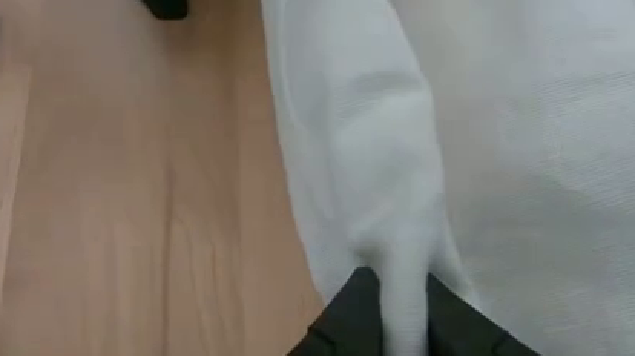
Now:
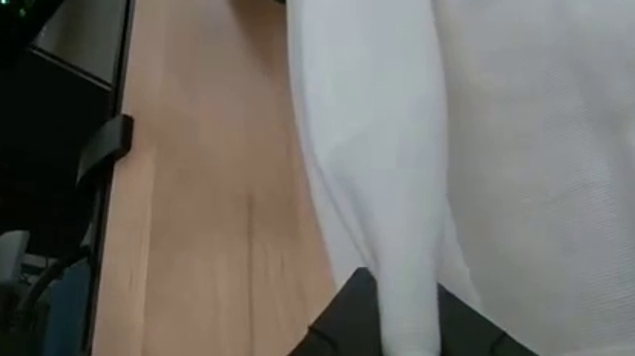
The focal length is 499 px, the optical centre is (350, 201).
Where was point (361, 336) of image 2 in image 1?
on the gripper
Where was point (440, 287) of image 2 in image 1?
on the gripper
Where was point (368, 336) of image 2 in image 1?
on the gripper
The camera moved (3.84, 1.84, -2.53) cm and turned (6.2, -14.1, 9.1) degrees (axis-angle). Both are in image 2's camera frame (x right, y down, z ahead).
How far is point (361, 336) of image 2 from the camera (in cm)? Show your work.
Match in image 1: it moves with the camera, so can't triangulate
Estimated depth ≈ 7.2 cm
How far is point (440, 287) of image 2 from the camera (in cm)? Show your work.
Match in image 1: it moves with the camera, so can't triangulate
Estimated depth ≈ 9.5 cm
